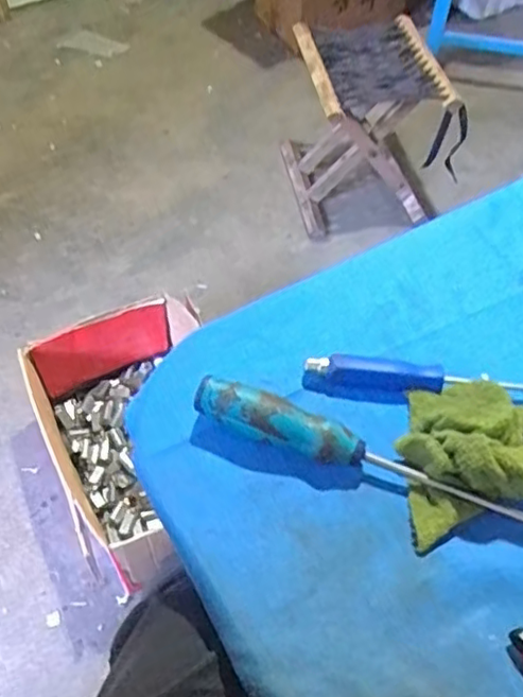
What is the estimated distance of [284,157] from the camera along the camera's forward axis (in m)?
1.61

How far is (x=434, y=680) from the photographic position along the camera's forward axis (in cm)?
34.1

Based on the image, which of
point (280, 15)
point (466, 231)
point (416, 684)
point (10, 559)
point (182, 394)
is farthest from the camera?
point (280, 15)

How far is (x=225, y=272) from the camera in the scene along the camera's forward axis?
143.9 cm

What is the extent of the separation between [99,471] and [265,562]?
2.402 feet

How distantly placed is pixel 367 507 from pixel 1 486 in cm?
84.4

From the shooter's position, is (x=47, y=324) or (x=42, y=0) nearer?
(x=47, y=324)

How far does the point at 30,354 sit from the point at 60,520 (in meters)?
0.27

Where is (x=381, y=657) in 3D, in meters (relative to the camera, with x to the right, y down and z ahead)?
(0.063, 0.162, 0.348)

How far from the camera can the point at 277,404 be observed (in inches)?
16.11

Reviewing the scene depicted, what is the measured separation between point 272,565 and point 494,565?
0.410 feet

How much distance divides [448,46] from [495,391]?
66.03 inches

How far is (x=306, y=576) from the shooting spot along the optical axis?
1.225 feet

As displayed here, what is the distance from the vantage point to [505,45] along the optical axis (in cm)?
186.2

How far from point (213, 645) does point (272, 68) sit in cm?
176.9

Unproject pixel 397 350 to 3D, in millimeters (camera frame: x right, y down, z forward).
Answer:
(96, 2, 475)

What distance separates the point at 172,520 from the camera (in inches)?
15.41

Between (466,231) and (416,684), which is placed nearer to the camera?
(416,684)

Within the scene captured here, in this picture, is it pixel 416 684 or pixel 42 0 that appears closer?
pixel 416 684

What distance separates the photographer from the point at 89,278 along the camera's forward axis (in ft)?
4.64

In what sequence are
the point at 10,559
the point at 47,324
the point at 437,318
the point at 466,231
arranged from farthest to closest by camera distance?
the point at 47,324 → the point at 10,559 → the point at 466,231 → the point at 437,318

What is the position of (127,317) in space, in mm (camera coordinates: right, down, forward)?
(-219, -50, 1087)

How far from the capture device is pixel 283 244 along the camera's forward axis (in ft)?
4.81
